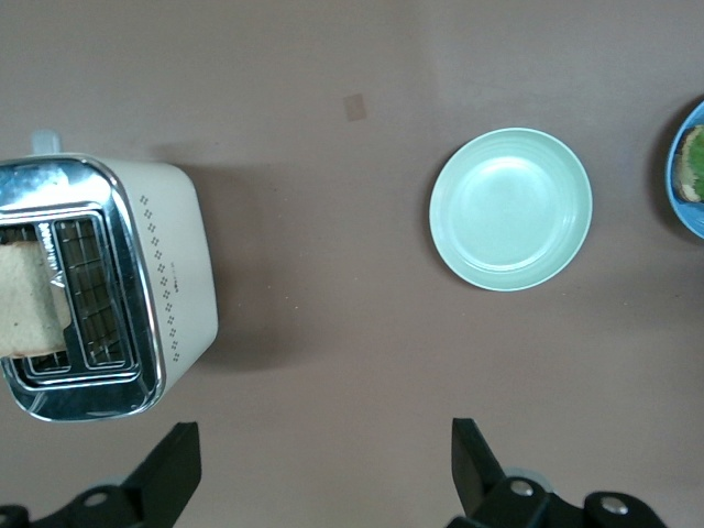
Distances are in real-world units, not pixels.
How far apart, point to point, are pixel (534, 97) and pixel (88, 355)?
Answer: 56.3 centimetres
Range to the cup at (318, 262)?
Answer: not in frame
